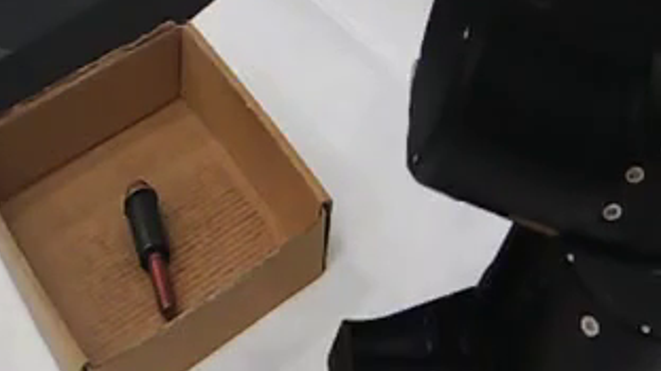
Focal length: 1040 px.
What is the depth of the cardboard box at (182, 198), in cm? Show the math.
Actual size: about 14.3 cm
Endpoints: (20, 290), (286, 140)
Apparent size = sqrt((286 - 20)^2 + (290 - 140)^2) = 305 px
Depth = focal length * actual size / apparent size = 1040 * 14.3 / 305 = 48.8 cm
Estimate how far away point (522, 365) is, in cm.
30.1
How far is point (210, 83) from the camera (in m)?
0.539
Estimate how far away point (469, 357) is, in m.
0.313
